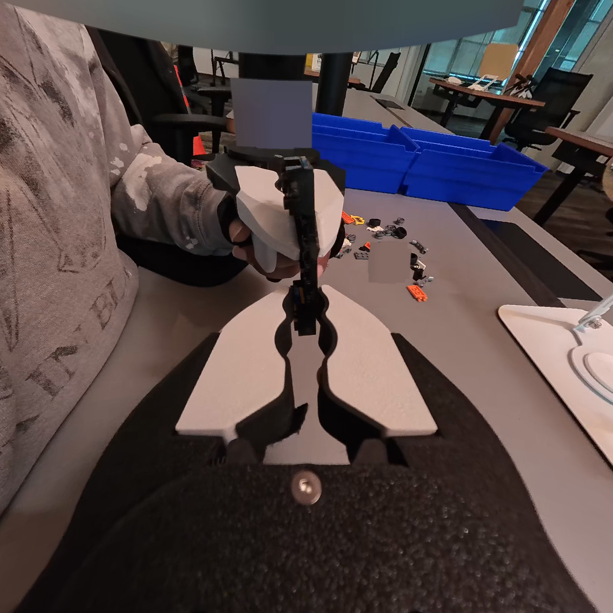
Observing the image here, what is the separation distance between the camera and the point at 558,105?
9.666 feet

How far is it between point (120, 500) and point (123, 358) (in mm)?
229

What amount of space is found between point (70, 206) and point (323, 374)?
0.694 ft

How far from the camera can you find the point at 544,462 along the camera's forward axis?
0.725 ft

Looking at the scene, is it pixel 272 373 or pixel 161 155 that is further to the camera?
pixel 161 155

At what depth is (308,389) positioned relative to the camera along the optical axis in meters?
0.240

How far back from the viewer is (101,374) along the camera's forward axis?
225 mm

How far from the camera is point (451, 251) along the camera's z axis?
45.7cm

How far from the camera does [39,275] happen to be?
0.157 meters

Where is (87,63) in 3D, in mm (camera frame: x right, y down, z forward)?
(-185, -205, 217)

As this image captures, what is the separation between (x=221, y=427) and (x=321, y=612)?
0.038m

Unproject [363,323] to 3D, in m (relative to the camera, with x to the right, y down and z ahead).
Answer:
(0.022, 0.007, 0.100)

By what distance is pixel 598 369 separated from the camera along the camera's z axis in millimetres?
288

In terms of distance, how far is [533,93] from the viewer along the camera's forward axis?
305.6 cm

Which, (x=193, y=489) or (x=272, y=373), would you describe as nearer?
(x=193, y=489)

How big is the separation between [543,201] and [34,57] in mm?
4126

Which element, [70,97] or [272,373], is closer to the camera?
[272,373]
